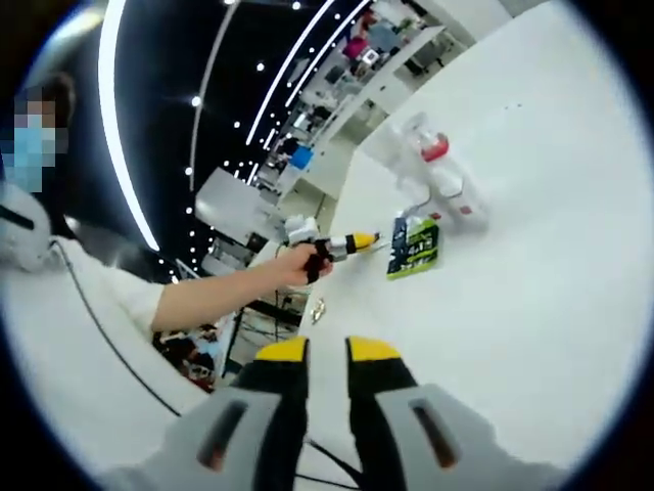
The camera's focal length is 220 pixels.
<question>Of the two, the green pouch at column 414, row 246 and the red cap at column 437, row 153, which is closest to the camera?</question>
<answer>Pretty sure it's the red cap.</answer>
<question>Depth order question: does pixel column 249, row 244 come after pixel column 167, row 157 going away from the camera? Return a boolean.</question>
<answer>True</answer>
<question>Which lies at a shorter distance from the camera: pixel column 191, row 179 or pixel column 171, row 184?</question>
<answer>Pretty sure it's pixel column 171, row 184.</answer>
<question>Give me the direct distance from pixel column 264, row 258 to the red cap at column 437, row 153. [m] Round it.</question>
<answer>Somewhere around 2.0m.</answer>
<question>What's nearer the camera in this picture, pixel column 268, row 264 or pixel column 326, row 210?</question>
<answer>The closer one is pixel column 268, row 264.</answer>
<question>Where along the depth axis is pixel column 264, row 258, counting from the camera? [m] Round it.</question>
<answer>Its depth is about 2.1m.</answer>
<question>Estimate the real-world distance between pixel column 191, row 179 and the green pouch at column 414, row 246. [m] Round it.</question>
<answer>They're about 4.6m apart.</answer>
